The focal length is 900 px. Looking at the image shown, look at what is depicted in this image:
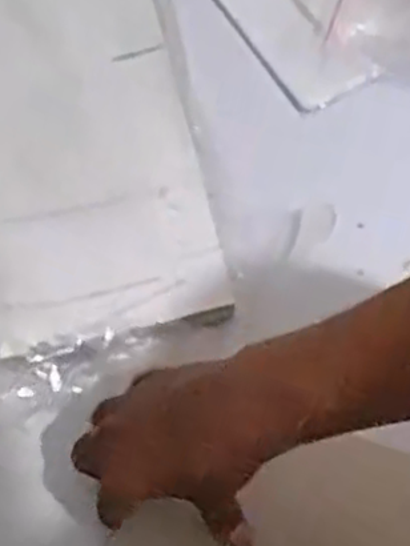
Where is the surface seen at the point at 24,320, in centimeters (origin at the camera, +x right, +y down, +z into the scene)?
(-10.7, 2.8, 52.6)

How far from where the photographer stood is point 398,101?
614 mm

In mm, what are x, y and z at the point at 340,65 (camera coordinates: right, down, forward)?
(89, -137, 620)

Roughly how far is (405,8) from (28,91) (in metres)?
0.261

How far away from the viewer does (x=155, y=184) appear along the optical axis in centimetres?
57.3

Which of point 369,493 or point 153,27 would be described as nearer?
point 369,493

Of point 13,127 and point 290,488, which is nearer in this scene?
point 290,488

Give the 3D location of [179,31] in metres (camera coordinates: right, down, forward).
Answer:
(-0.018, -0.164, 0.625)

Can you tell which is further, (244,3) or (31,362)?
(244,3)

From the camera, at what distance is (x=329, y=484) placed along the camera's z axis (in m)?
0.504

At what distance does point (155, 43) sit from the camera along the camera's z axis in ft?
2.022

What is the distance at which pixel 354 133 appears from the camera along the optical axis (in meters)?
0.601

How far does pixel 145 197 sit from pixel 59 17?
0.158 m

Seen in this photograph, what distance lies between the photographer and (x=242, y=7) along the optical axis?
2.133ft

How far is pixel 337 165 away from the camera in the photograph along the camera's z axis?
58.8 centimetres

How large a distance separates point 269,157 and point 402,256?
0.105 m

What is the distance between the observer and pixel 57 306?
20.82 inches

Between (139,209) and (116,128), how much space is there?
67 mm

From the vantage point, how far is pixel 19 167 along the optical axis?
0.577 meters

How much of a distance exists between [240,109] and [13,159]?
152 millimetres

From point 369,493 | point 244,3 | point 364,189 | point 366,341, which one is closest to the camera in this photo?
point 366,341

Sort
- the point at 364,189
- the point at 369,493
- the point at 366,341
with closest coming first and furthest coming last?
the point at 366,341, the point at 369,493, the point at 364,189

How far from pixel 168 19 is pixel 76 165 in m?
0.128
